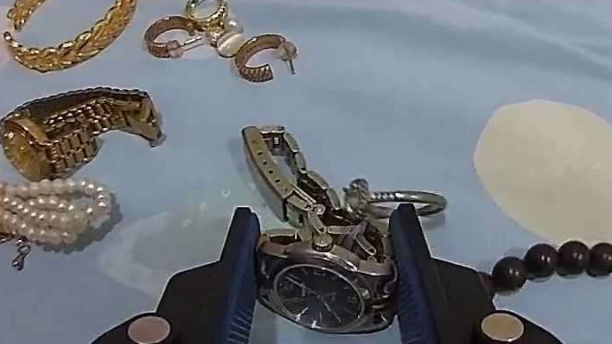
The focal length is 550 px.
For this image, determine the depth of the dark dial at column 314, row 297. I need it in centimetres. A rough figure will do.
11 cm

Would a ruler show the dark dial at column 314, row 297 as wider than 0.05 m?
no

